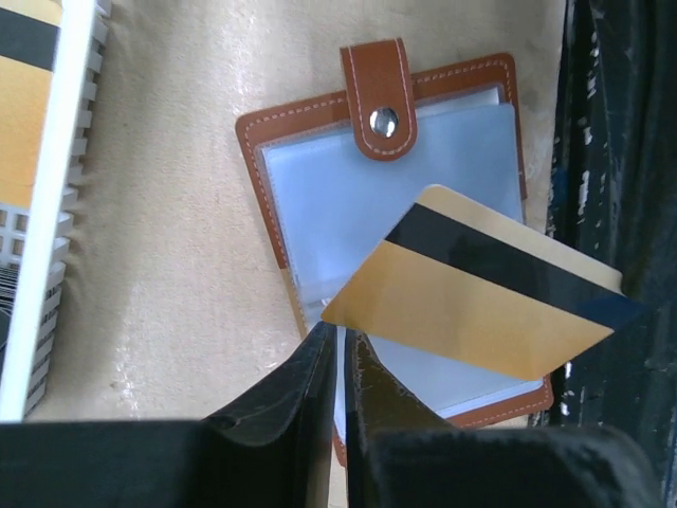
- lens-to-pixel [123, 324] distance: 187mm
- lens-to-pixel [264, 192] distance: 164mm
- lens-to-pixel [70, 30] distance: 128mm
- lens-to-pixel [72, 250] distance: 180mm
- lens-to-pixel [84, 341] distance: 188mm
- lens-to-pixel [441, 239] distance: 109mm
